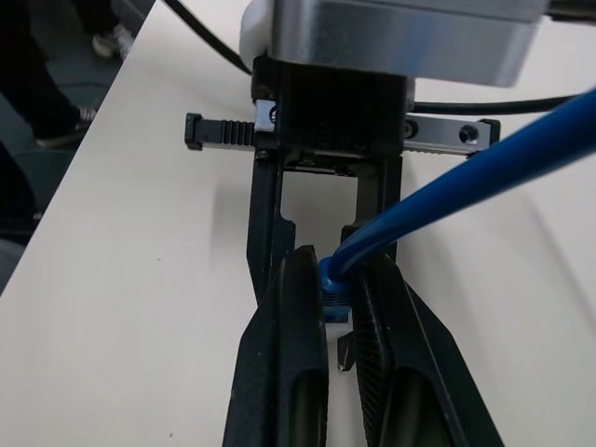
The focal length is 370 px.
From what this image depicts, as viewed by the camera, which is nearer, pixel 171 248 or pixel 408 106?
pixel 408 106

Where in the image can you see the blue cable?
(466, 177)

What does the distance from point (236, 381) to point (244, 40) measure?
10.0 cm

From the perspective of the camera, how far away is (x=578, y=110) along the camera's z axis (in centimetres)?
3.9

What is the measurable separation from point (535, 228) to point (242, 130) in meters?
0.148

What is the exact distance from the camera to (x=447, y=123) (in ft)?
0.379

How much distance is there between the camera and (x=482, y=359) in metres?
0.139

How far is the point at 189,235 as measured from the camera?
164mm

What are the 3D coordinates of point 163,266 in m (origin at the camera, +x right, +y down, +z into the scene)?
(-0.055, 0.017, 0.156)

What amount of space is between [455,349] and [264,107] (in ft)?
0.272

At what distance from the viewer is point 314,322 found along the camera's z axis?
65mm

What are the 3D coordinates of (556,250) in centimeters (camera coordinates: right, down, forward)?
(12.4, 1.0, 17.1)

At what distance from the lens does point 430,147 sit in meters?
0.117

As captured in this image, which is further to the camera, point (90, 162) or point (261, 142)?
point (90, 162)

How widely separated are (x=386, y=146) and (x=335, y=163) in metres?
0.022

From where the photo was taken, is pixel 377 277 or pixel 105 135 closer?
pixel 377 277

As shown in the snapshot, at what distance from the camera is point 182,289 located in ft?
0.494

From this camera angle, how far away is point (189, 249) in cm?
16.0
